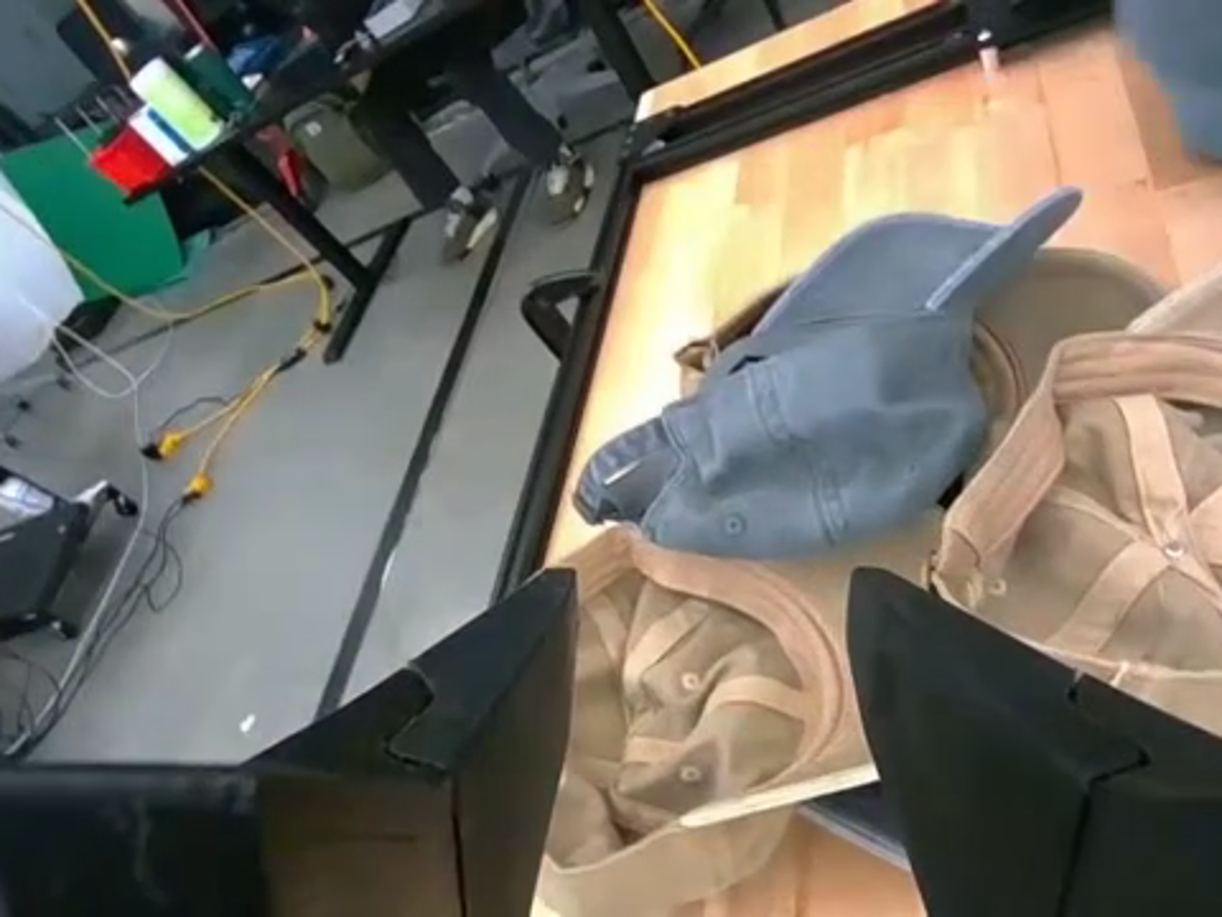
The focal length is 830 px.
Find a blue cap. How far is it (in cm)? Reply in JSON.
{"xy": [833, 419], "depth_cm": 34.2}
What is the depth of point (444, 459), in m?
2.290
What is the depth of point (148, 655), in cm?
245.7
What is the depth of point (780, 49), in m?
0.782
